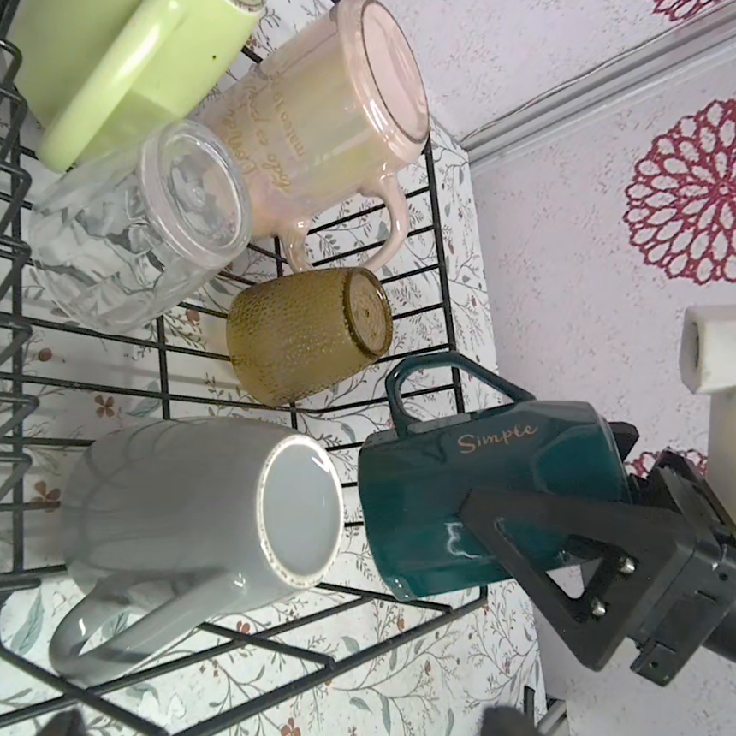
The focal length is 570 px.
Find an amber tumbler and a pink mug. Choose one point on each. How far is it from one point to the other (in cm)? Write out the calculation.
Amber tumbler: at (310, 325), depth ≈ 32.9 cm
Pink mug: at (321, 122), depth ≈ 29.2 cm
Difference in the image plane ≈ 9.2 cm
Depth difference = 32.9 - 29.2 = 3.7 cm
Straight-line distance = √(difference in the image plane² + depth difference²) = √(9.2² + 3.7²) = 9.9 cm
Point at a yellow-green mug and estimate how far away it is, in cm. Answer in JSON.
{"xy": [139, 12], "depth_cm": 21.4}
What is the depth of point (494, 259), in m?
0.855
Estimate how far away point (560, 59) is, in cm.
72.2
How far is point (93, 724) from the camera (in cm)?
26.6
